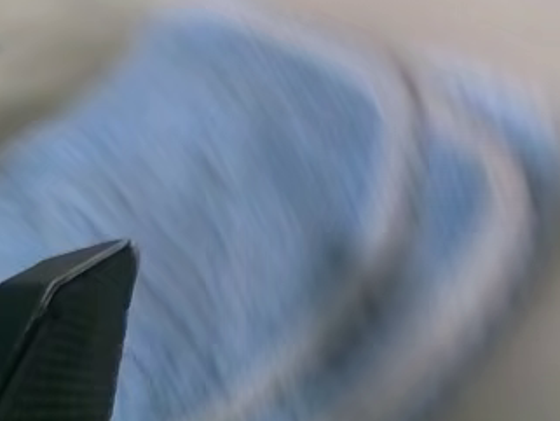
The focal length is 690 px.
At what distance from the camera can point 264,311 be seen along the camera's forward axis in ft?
0.541

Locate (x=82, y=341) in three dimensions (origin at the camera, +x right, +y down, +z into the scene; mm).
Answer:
(-22, 15, 80)

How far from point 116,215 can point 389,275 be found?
87 millimetres

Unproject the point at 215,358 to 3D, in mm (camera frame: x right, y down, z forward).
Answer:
(-15, 35, 164)

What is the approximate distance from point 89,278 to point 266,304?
8.5 centimetres

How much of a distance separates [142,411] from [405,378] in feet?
0.204

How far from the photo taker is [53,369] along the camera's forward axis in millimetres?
72

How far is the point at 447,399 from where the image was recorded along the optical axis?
142 millimetres

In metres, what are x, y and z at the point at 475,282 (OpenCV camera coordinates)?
(0.043, 0.016, 0.152)

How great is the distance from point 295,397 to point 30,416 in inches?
3.68

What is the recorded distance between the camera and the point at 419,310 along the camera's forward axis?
153 millimetres

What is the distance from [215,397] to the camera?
0.159 metres

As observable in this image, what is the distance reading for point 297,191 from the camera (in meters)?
0.181

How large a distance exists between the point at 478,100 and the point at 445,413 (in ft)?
0.276

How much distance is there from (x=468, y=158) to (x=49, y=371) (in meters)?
0.125

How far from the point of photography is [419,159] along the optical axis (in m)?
0.174

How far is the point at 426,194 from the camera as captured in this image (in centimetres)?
16.7

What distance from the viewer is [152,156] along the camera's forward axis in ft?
0.699
